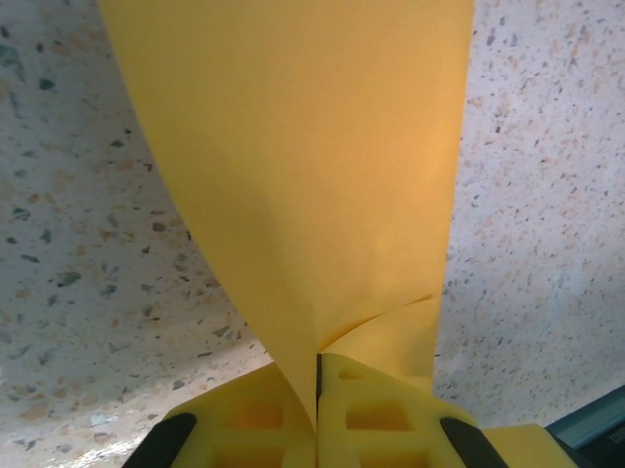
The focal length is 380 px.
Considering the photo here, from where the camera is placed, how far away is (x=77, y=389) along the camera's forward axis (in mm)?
87

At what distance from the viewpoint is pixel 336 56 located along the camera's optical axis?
3.44 inches

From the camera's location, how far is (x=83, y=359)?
0.09 meters

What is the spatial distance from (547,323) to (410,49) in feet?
0.50

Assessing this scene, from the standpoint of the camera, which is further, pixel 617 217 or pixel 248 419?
pixel 617 217

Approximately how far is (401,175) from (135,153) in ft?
0.23

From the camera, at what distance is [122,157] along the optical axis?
7.5 centimetres

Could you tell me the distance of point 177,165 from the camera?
82mm

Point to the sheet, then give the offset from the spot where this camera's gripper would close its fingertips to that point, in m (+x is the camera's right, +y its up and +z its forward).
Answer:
[303,167], offset (-0.004, 0.051, 0.002)

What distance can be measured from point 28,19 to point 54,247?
0.132 feet

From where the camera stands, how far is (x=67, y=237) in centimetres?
7.5

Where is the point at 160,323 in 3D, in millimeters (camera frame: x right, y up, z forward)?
(-36, -21, 91)

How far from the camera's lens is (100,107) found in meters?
0.07

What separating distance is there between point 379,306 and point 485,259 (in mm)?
51

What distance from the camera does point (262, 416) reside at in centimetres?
7.0

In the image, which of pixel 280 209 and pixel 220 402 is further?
pixel 280 209

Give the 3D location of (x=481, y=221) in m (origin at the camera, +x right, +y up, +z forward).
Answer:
(0.059, 0.004, 0.133)

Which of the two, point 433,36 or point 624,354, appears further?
point 624,354
